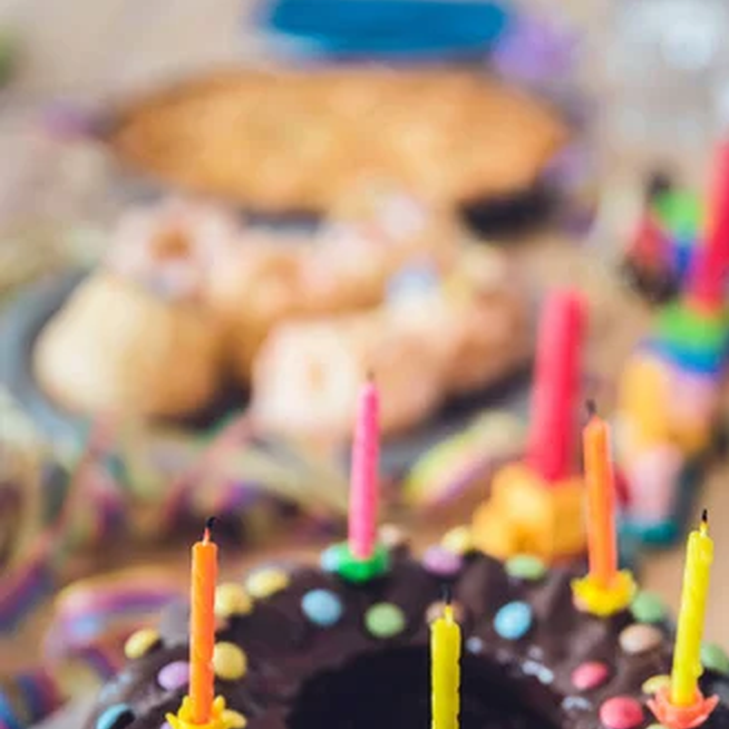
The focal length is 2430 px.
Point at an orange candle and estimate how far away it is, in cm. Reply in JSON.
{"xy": [201, 627], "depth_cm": 66.9}
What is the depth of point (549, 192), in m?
1.370
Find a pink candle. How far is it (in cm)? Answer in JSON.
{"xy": [558, 386], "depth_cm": 94.8}
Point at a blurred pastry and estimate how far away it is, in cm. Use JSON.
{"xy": [339, 134], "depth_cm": 138.8}
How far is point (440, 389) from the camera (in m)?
1.062
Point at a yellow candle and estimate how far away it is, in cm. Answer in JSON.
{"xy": [692, 616], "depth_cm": 67.3}
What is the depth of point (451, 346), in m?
1.066
